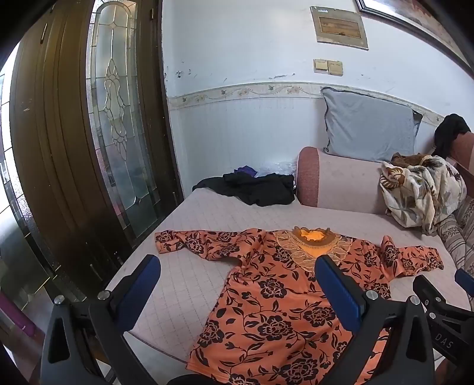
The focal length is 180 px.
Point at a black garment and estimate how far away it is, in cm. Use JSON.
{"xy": [272, 189], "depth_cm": 77.7}
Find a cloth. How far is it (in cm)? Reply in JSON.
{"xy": [272, 329], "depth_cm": 31.5}
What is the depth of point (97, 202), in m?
0.653
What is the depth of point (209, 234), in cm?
61.7
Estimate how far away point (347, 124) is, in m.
0.725
